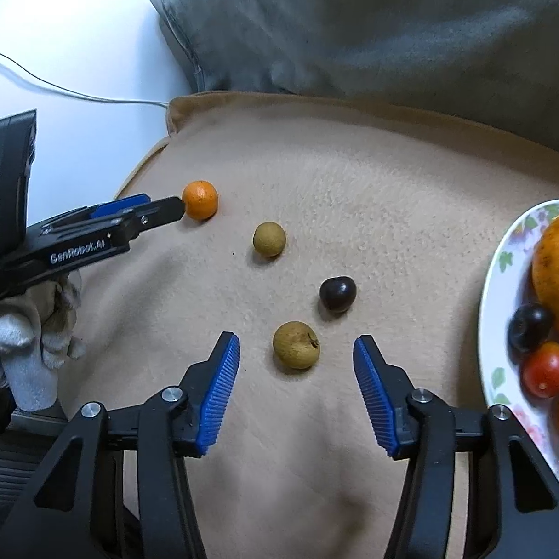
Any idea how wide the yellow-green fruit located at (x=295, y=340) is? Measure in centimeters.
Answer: Approx. 2.7 cm.
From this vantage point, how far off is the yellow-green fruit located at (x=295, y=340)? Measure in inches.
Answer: Approx. 6.3 in.
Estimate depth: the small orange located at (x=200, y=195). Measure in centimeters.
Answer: Approx. 23.9 cm.
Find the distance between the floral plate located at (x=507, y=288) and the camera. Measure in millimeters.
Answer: Approx. 128 mm.
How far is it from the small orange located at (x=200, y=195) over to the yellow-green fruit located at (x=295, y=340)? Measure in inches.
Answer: Approx. 6.2 in.
